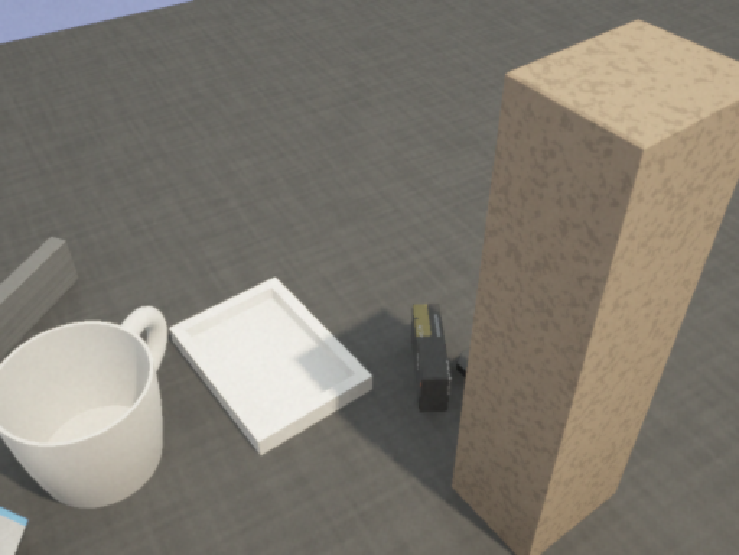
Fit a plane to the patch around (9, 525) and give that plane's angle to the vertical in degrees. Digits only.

42

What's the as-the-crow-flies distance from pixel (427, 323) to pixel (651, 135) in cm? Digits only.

23

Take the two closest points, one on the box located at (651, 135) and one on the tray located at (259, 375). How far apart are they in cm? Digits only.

7

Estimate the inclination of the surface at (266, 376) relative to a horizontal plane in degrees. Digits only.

0

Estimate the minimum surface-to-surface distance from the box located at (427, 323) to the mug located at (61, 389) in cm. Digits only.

13

